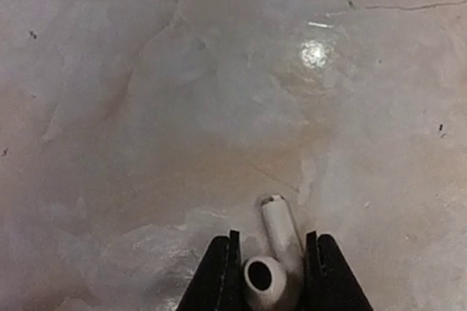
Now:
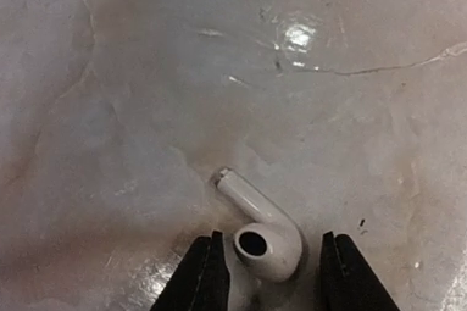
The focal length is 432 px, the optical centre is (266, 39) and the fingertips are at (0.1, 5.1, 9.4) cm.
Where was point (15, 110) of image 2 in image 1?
[103, 56]
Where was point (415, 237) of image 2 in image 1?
out of view
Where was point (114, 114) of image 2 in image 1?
[206, 50]
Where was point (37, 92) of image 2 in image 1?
[126, 38]
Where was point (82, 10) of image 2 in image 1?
out of view
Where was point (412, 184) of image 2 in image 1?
out of view
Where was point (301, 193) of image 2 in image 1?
[386, 106]
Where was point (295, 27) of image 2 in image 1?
out of view
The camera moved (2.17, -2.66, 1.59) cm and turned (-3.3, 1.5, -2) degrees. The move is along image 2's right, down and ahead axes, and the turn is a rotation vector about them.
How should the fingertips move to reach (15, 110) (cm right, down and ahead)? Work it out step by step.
Match in image 1: (103, 56)
Lens distortion: too large to triangulate
Depth ~ 11.8 cm
Right of the camera ~ -7.8 cm
Down from the camera ~ 2.2 cm
Offset = (right, down, depth) - fingertips = (-7.8, 2.2, 11.8) - (0.1, 5.1, 9.4) = (-7.9, -2.9, 2.4) cm
Is that point where the fingertips would close? no
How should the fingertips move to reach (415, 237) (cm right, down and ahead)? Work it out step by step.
Match in image 1: out of view, so can't triangulate
Depth ~ 9.9 cm
Right of the camera ~ 3.9 cm
Down from the camera ~ 5.1 cm
Offset = (right, down, depth) - fingertips = (3.9, 5.1, 9.9) - (0.1, 5.1, 9.4) = (3.8, 0.0, 0.5) cm
Is that point where the fingertips would close? maybe
